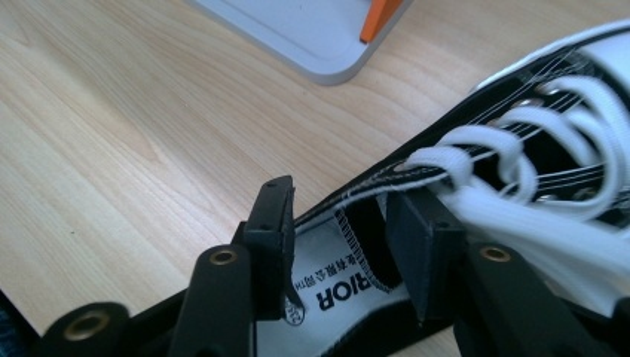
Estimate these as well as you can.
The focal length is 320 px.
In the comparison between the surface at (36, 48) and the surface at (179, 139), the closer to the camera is the surface at (179, 139).
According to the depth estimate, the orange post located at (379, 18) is 17.2 cm from the camera.
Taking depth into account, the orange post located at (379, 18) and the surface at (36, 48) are 24.6 cm apart.
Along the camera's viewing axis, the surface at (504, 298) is 5.6 cm out.
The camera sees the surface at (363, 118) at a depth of 18.8 cm.
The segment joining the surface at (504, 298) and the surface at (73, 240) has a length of 23.1 cm.
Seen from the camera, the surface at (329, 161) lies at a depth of 18.5 cm.
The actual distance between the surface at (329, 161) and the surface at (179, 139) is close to 9.6 cm.
